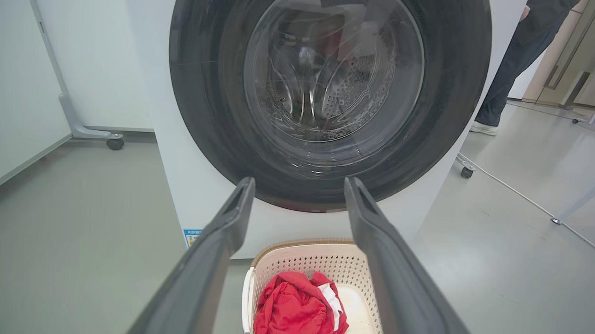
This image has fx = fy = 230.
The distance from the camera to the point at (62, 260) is 0.560 meters.
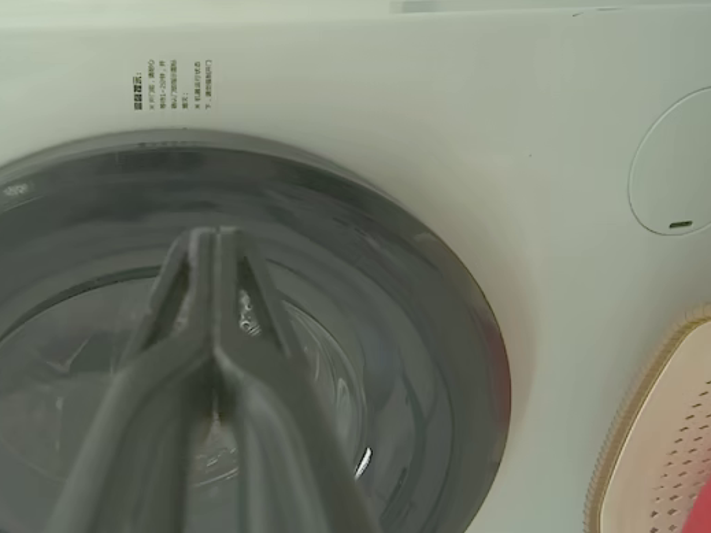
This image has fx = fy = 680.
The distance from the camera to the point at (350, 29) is 0.408 meters.
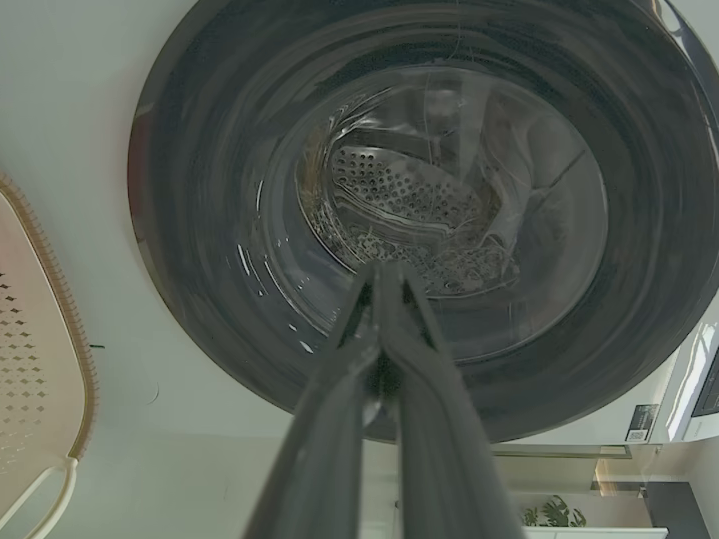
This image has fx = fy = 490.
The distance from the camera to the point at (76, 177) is 0.434 meters.
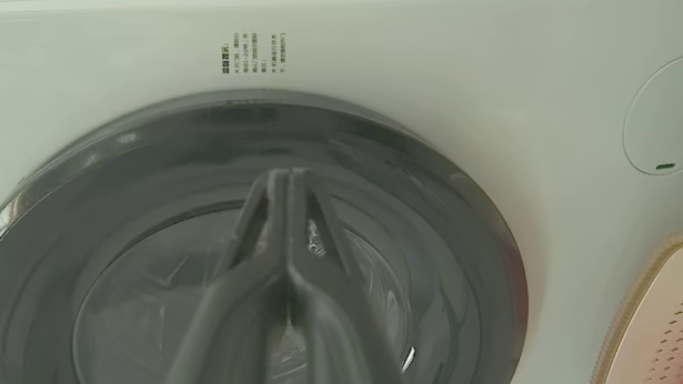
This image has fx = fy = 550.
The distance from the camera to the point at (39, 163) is 0.399 meters.
